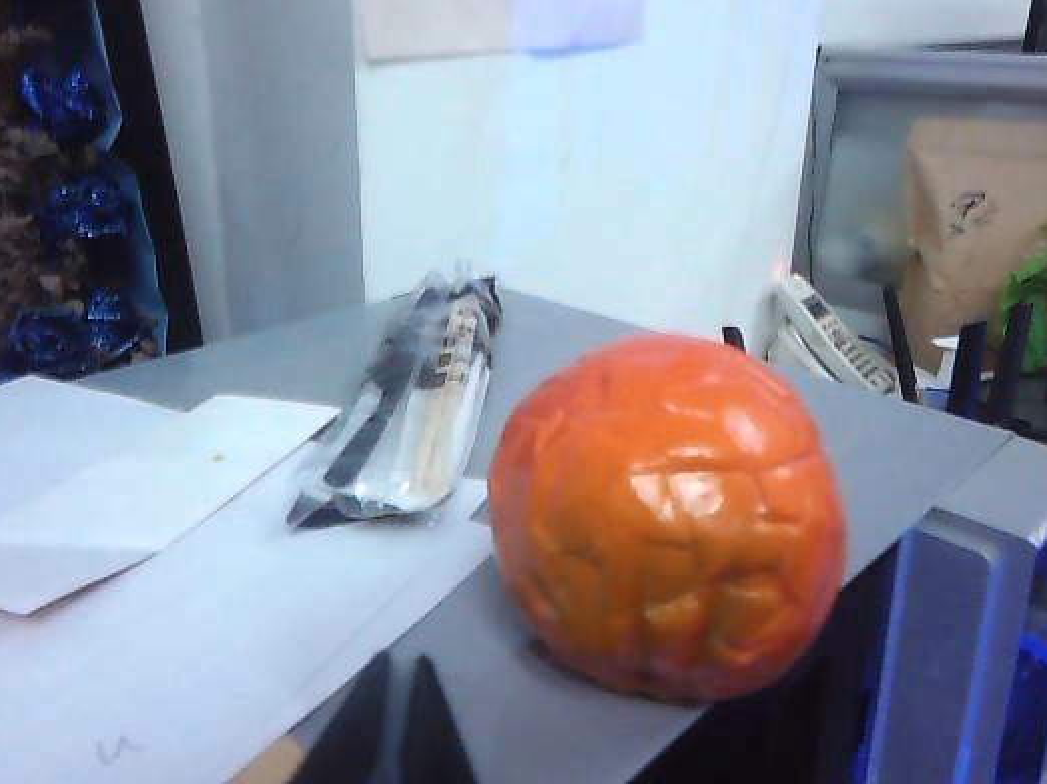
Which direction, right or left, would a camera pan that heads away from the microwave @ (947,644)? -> left
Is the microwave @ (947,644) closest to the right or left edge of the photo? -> right
